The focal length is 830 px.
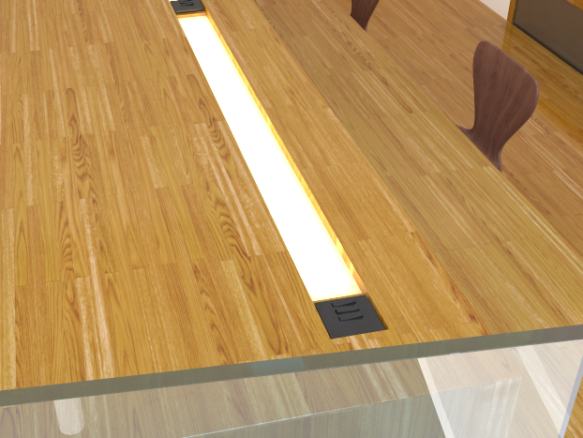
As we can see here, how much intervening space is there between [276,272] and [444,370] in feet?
1.43

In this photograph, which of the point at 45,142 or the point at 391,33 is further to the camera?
the point at 391,33

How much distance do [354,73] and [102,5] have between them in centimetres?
85

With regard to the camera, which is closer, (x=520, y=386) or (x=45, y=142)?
(x=520, y=386)

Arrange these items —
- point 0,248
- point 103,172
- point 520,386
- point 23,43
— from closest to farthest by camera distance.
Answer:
point 520,386 < point 0,248 < point 103,172 < point 23,43

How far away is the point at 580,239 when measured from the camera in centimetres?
306

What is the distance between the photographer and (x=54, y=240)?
1427 mm

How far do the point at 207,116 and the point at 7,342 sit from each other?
0.77 m

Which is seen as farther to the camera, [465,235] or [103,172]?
[465,235]

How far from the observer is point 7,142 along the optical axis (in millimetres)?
1714

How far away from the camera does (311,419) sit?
100 centimetres

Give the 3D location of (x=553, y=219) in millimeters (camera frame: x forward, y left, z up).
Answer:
(3166, -964, -1)

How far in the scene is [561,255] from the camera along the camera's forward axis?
196cm

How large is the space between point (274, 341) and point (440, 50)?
3495 millimetres

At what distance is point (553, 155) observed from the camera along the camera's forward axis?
11.7 feet

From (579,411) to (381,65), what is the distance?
1545mm

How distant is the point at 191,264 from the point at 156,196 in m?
0.22

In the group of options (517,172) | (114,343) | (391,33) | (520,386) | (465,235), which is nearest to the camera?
(520,386)

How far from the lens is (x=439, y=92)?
13.3ft

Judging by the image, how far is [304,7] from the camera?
3.26 metres

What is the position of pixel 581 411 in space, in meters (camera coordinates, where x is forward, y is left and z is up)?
(1.56, -0.53, -0.35)

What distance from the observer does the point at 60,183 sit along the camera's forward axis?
1582 millimetres

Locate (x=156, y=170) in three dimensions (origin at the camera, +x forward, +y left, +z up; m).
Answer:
(1.63, 0.27, 0.10)
